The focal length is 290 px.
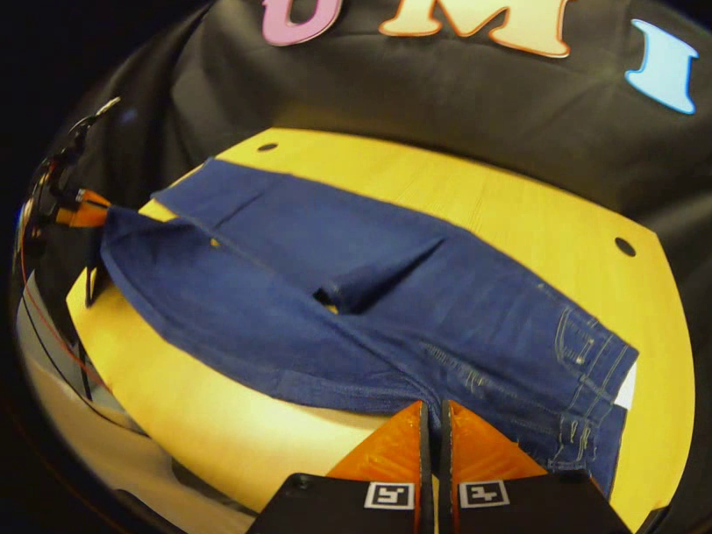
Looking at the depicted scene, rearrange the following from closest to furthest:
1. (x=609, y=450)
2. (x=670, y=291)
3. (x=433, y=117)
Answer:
(x=609, y=450) → (x=670, y=291) → (x=433, y=117)

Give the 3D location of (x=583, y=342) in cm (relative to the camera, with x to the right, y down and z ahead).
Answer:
(24.0, 9.2, 21.9)

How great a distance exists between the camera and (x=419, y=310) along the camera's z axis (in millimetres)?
262

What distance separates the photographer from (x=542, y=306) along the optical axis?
0.260 meters

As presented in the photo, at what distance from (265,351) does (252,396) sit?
5.0 centimetres

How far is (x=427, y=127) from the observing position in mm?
532

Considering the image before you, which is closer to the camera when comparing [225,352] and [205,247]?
[225,352]

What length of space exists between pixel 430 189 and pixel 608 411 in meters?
0.471

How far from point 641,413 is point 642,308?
0.207 meters

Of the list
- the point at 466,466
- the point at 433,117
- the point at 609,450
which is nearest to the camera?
the point at 466,466

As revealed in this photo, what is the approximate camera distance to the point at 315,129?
68.5 centimetres

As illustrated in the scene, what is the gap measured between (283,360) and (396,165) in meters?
0.475

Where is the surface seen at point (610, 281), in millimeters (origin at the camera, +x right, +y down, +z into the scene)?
(392, 17, 306)

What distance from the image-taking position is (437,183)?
1.617ft

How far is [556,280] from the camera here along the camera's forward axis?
1.024 ft

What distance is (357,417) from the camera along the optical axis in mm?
198

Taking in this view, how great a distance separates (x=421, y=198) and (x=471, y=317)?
0.915ft

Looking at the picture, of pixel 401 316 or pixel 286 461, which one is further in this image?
pixel 401 316

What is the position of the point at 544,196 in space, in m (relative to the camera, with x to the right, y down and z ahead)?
(0.375, -0.176, 0.467)

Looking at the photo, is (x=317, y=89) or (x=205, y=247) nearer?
(x=205, y=247)

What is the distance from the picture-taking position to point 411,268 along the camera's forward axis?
30.6 cm

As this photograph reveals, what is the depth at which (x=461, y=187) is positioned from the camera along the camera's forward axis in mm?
484

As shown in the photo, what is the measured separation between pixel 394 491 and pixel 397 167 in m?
0.573
